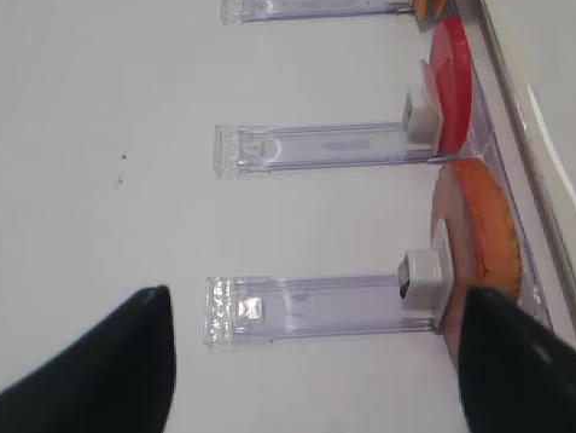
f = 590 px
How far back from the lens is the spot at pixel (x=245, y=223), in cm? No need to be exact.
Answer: 38 cm
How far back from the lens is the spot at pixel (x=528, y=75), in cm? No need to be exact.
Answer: 41 cm
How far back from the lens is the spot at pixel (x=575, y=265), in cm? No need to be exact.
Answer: 32 cm
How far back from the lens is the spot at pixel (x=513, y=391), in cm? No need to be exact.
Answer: 9 cm
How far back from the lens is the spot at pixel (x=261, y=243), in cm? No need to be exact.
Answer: 37 cm
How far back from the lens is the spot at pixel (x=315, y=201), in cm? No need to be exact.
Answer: 38 cm
